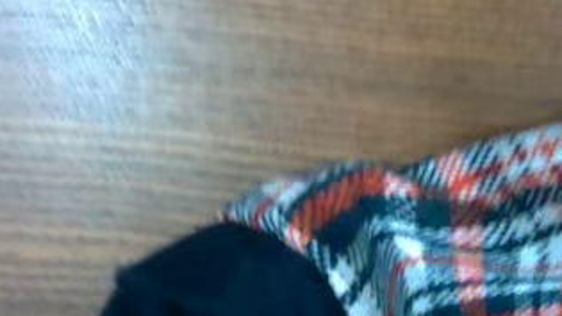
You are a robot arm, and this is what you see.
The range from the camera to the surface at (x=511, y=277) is 12.0cm.
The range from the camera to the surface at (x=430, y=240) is 12.1cm.
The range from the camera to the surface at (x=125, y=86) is 13.0cm.
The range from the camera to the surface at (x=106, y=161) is 13.2cm.
